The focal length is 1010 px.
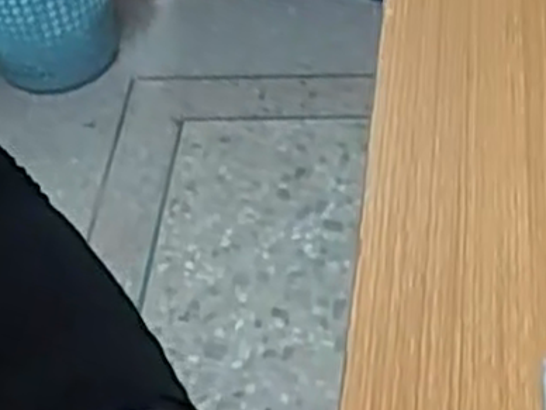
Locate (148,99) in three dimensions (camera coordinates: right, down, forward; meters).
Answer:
(-0.200, -0.173, 1.676)

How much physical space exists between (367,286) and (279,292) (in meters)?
0.98

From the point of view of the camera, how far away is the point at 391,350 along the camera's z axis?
1.178ft

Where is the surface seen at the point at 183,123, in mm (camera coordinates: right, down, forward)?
(-139, -130, 1625)

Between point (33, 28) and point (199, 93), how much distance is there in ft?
0.96

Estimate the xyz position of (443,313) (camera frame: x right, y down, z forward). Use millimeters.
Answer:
(62, 40, 367)

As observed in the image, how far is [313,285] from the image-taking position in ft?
4.46

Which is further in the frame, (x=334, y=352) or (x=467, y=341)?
(x=334, y=352)

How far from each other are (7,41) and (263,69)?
0.42 metres

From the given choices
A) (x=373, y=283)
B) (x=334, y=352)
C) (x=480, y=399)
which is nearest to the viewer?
(x=480, y=399)

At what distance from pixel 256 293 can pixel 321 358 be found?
0.14m

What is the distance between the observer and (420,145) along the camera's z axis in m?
0.43

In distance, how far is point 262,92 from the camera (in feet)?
5.50

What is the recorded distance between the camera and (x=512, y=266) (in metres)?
0.38

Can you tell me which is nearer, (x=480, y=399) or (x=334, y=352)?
(x=480, y=399)

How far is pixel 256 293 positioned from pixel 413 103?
0.93m

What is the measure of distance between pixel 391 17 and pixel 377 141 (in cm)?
9.3

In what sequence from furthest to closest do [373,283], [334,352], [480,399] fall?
[334,352], [373,283], [480,399]

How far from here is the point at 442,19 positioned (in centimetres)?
48.4

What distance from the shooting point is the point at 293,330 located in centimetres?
128.8

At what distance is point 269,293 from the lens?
135.4 centimetres

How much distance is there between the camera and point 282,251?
1.41 m
